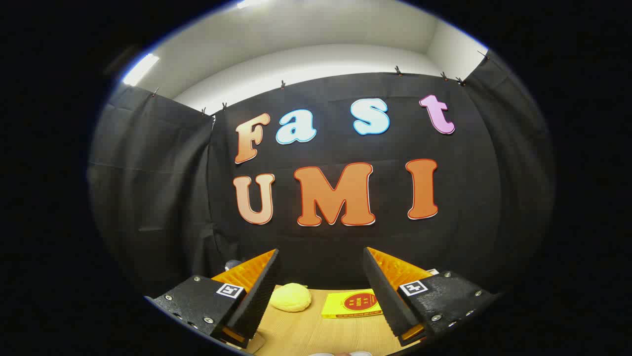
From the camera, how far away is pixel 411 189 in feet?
2.007

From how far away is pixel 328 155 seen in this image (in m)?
0.724

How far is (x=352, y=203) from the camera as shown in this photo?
67.9 centimetres

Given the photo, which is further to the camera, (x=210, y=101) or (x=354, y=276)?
(x=210, y=101)

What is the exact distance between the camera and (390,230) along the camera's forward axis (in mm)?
625

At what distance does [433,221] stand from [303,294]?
25.14 inches

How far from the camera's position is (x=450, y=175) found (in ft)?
1.839

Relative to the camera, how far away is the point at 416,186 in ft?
1.991

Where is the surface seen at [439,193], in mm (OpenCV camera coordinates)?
(521, 43, 574)

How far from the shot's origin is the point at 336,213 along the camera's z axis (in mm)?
695

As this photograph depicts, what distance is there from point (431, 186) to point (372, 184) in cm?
27.3

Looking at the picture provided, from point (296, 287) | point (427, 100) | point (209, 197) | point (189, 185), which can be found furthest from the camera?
point (209, 197)

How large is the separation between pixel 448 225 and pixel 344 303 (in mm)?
586

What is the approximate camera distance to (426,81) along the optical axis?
59.0 cm

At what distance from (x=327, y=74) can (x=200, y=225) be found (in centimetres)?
137.1

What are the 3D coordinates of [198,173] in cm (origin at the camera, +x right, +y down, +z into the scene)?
(-84.1, -8.5, 88.7)

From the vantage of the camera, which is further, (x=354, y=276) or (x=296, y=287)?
(x=354, y=276)

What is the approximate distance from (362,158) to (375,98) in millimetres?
384

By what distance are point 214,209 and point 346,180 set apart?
35.18 inches

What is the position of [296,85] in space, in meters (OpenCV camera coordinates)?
(-0.148, -0.692, 0.811)

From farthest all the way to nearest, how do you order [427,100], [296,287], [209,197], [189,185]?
[209,197] → [189,185] → [427,100] → [296,287]

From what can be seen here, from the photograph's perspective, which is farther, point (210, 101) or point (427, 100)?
point (210, 101)

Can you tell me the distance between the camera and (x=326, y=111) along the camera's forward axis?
29.22 inches
